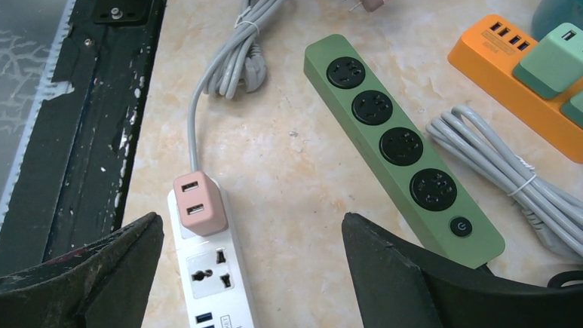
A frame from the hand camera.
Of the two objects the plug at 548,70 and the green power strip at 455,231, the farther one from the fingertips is the plug.
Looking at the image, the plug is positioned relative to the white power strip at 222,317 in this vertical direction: up.
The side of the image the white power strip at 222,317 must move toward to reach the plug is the right.
